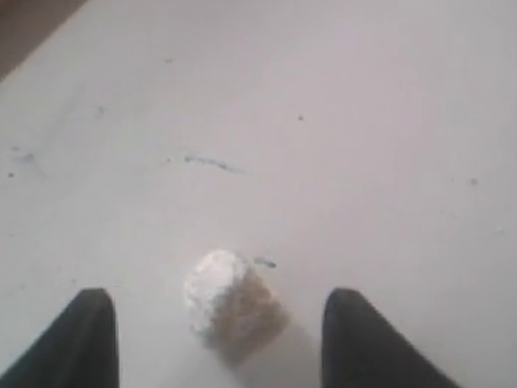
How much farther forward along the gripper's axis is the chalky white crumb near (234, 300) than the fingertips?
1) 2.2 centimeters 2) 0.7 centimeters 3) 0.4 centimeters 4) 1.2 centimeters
1
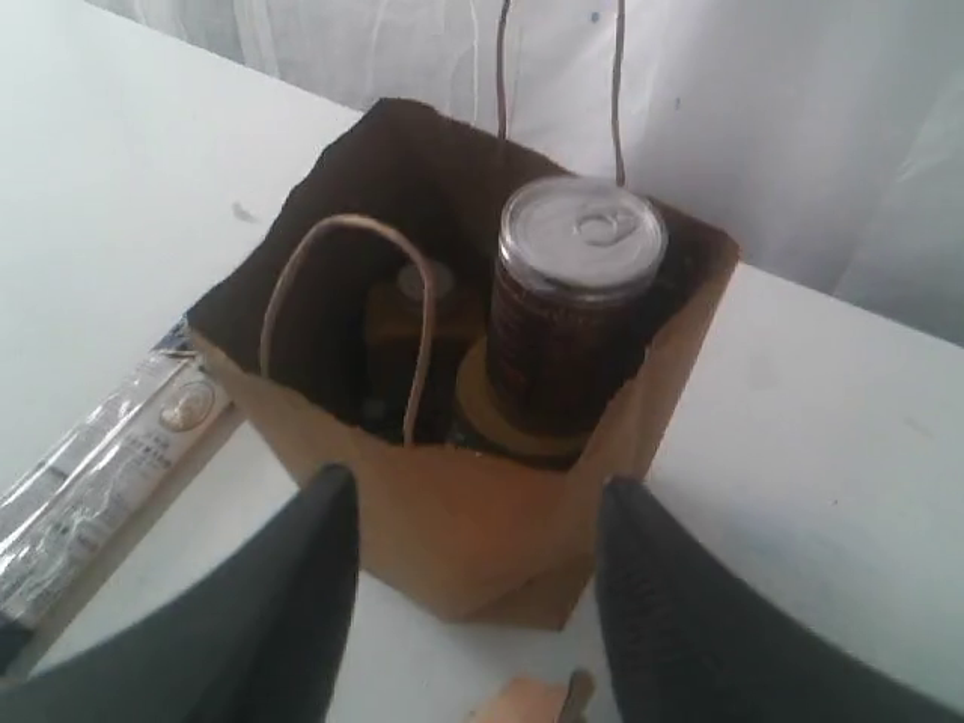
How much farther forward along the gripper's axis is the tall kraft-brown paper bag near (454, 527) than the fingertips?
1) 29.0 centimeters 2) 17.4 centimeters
2
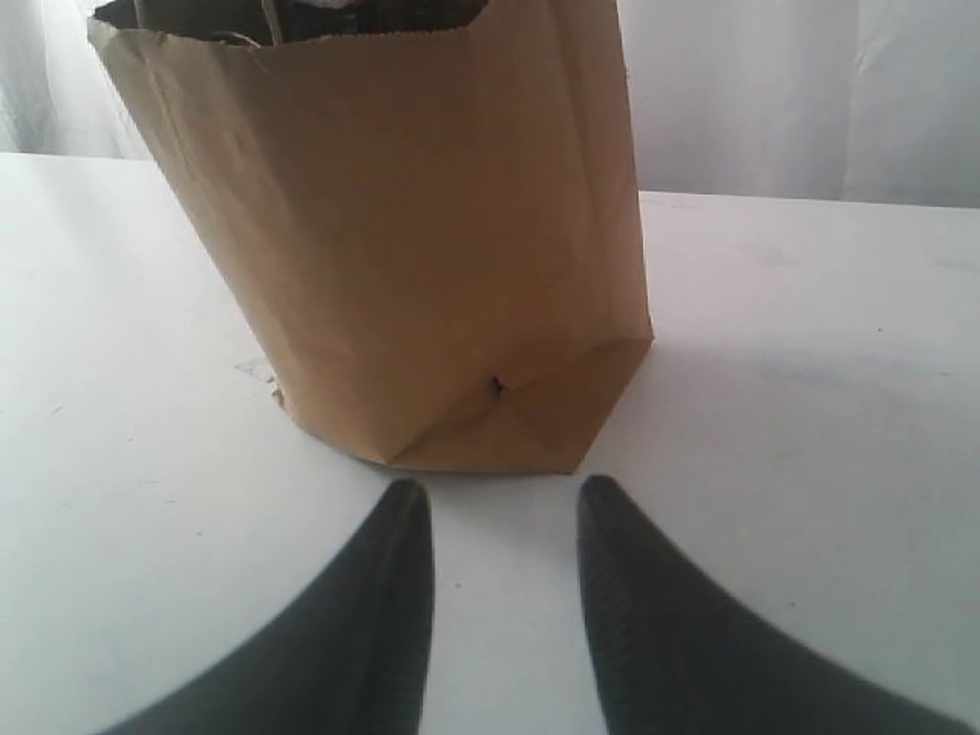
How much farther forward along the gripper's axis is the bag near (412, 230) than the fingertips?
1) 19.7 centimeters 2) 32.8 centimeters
1
